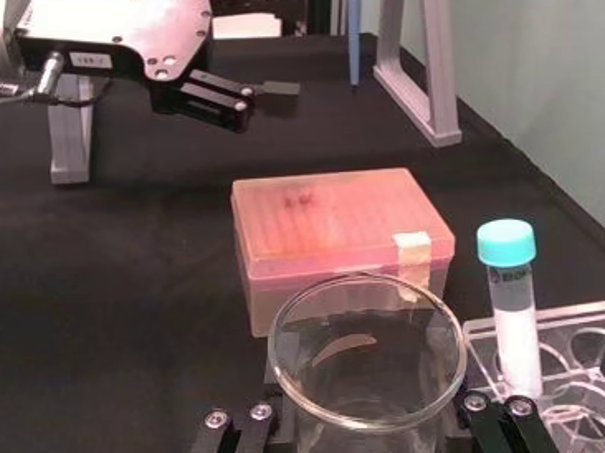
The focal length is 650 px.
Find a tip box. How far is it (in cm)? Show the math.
Pixel: (336, 240)
Opposite edges: (239, 261), (445, 222)
Size in pixels = sqrt((445 - 239)^2 + (261 - 222)^2) = 210 px
Actual size ≈ 12.1 cm
Depth = focal length * actual size / size in pixels = 650 * 12.1 / 210 = 37.5 cm
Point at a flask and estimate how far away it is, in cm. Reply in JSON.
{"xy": [367, 371], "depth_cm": 15.4}
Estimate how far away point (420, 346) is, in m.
0.151
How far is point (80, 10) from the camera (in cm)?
33.8
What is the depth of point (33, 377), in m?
0.324
